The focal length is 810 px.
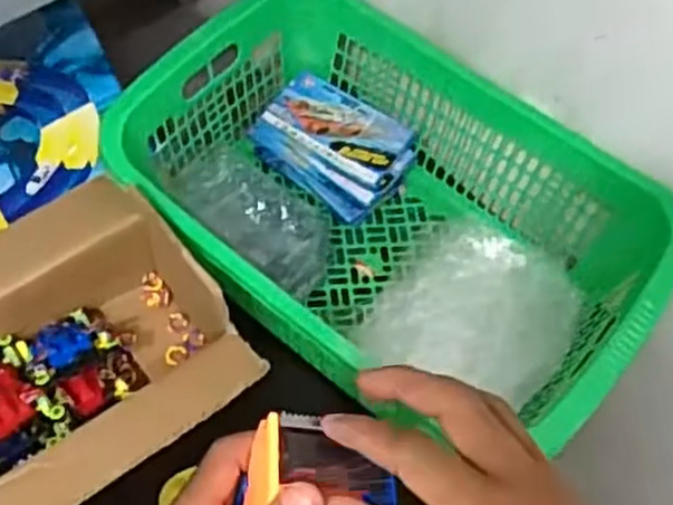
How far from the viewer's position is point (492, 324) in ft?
2.938

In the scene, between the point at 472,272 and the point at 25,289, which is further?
the point at 472,272

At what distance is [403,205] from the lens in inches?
40.32

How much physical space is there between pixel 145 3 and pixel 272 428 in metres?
1.170

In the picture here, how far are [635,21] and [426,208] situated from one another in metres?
0.320

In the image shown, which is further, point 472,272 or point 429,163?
point 429,163

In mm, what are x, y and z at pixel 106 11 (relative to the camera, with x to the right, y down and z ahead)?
(-396, -415, 1380)

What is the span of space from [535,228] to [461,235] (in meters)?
0.096

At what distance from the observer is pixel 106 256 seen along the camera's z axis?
2.899 ft

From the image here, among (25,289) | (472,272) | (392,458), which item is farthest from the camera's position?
(472,272)

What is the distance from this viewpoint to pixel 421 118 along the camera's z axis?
41.48 inches

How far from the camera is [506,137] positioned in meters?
0.971

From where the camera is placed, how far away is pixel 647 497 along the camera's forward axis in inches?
48.33

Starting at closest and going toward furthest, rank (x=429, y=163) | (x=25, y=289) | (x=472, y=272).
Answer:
(x=25, y=289) < (x=472, y=272) < (x=429, y=163)

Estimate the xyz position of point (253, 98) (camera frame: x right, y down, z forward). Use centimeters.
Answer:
(-10.3, -19.1, 100.6)

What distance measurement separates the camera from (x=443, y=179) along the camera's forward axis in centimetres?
105.2

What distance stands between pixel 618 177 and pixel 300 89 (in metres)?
0.395

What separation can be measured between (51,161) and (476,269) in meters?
0.524

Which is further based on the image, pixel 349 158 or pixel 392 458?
pixel 349 158

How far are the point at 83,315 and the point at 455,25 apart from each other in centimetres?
55.8

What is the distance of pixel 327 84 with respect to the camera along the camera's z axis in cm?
102.0

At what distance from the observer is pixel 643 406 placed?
1.160 m

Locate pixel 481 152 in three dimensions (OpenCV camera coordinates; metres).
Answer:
(0.179, -0.124, 1.010)
